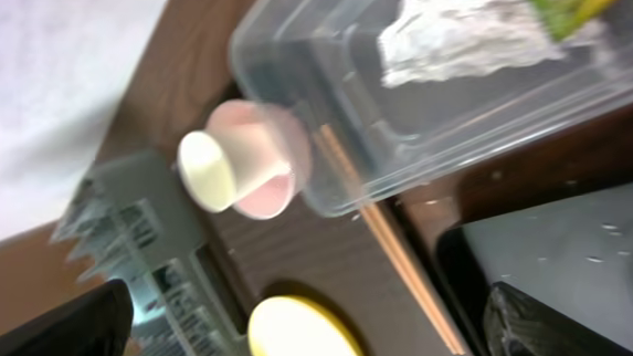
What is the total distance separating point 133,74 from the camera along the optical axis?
518 millimetres

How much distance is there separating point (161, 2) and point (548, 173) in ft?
1.415

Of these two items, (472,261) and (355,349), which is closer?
(472,261)

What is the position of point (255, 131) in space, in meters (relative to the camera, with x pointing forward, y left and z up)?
(0.334, 0.057, 0.044)

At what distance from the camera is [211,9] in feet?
1.236

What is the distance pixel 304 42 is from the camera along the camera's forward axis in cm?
28.1

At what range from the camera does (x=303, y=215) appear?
393 mm

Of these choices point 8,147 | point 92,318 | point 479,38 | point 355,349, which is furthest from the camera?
point 8,147

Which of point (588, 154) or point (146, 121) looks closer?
point (588, 154)

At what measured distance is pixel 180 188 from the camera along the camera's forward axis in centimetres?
54.4

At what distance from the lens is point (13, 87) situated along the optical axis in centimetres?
40.9

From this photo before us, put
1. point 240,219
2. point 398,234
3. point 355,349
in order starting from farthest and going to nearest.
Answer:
point 240,219 > point 355,349 > point 398,234

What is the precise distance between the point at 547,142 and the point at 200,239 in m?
0.460

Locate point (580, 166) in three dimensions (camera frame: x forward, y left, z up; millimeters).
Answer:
(227, -164, 7)

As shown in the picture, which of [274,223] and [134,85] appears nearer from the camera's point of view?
[274,223]

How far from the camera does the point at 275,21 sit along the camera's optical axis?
0.225 m

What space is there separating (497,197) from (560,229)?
0.043m

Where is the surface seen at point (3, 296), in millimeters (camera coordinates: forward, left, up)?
(853, 777, -295)

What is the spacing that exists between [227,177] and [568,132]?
0.820ft

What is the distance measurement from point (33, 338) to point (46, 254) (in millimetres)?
1118

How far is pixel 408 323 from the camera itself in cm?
35.1

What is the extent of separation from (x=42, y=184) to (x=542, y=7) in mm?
847

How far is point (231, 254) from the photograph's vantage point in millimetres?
513
